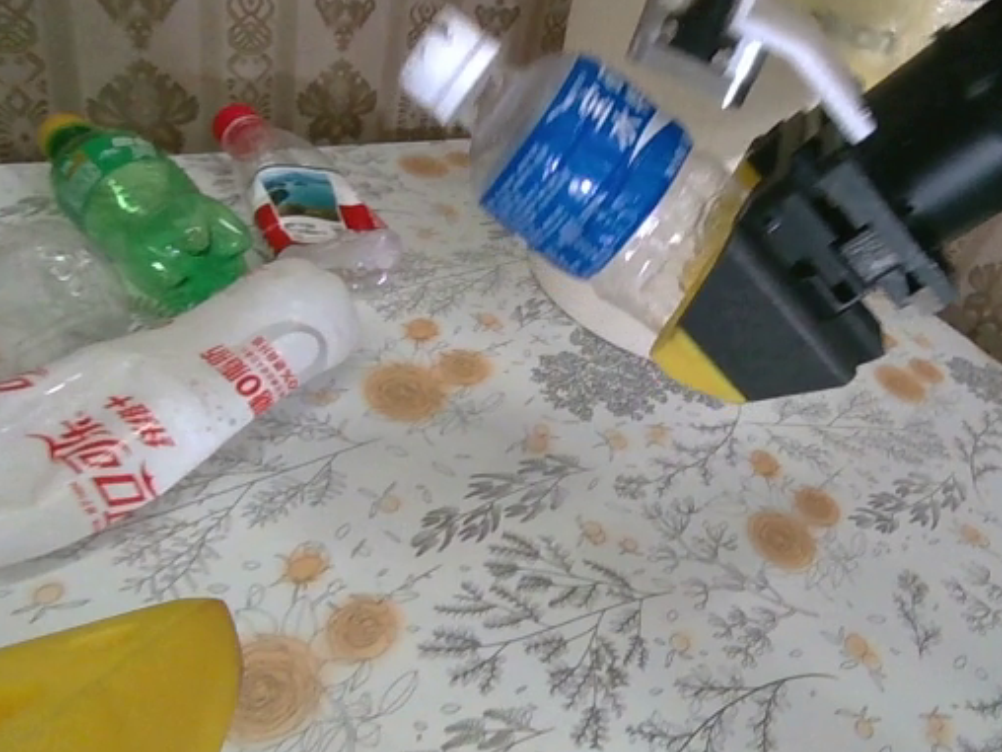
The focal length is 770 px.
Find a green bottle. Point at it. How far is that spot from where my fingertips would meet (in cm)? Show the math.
Where the fingertips would meet: at (619, 630), depth ≈ 9.4 cm
Green bottle: at (174, 243), depth ≈ 38.7 cm
Forward = object depth - fingertip depth = 38.7 - 9.4 = 29.3 cm
Right of the fingertips ≈ -22.0 cm
Down from the fingertips ≈ -8.8 cm
Distance = √(forward² + right² + down²) = √(29.3² + (-22.0)² + (-8.8)²) = 37.7 cm
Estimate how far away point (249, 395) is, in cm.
34.0
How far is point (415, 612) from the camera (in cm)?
32.1
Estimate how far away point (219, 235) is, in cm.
40.2
